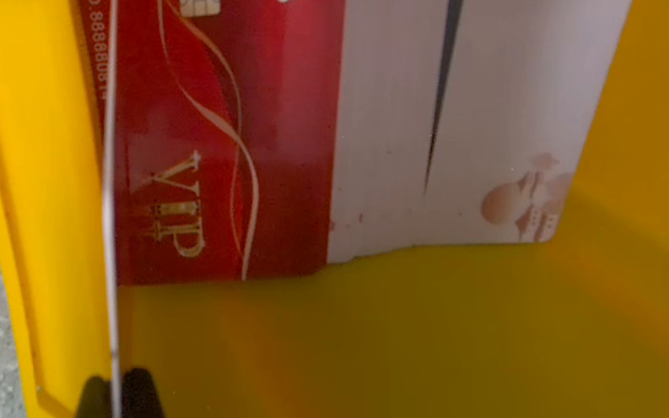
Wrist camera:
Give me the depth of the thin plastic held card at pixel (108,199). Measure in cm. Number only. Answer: 9.1
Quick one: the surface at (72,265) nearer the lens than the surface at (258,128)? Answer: Yes.
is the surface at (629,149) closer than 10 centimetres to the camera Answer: No.
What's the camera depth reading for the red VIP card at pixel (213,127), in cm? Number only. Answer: 12.9
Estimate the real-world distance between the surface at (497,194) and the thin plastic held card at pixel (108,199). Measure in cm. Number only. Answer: 11.3
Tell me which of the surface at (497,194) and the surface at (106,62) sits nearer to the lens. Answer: surface at (106,62)
